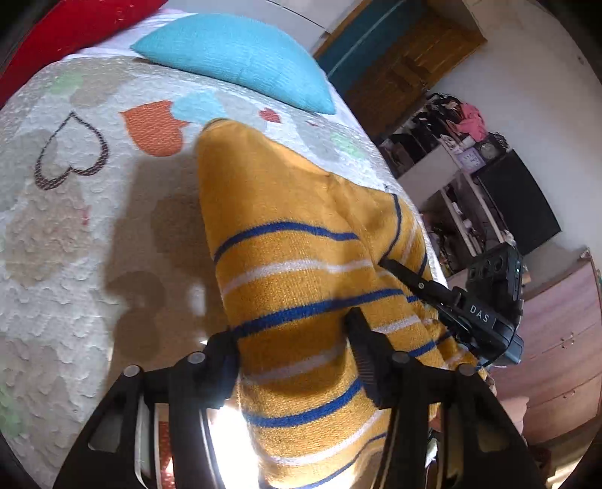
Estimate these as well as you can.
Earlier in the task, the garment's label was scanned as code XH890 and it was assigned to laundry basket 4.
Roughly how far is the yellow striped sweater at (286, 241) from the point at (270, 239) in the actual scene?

0.8 cm

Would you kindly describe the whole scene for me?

A yellow knitted garment with blue and pale stripes is held up over a bed with a heart-patterned cover. Blue and red pillows lie towards the head of the bed, and black gripper parts are in the foreground. Behind the bed are cluttered shelves, a dark screen and wooden furniture, and the view is tilted.

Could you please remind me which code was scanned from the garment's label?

The code scanned from the label was XH890.

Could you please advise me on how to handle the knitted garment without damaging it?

Grip it gently over a broad area and avoid pulling on single threads, so the knit doesn't snag or stretch.

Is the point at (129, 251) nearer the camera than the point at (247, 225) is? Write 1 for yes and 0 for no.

0

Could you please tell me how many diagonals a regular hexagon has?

A regular hexagon has nine diagonals.

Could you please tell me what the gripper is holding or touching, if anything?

A yellow striped knitted garment

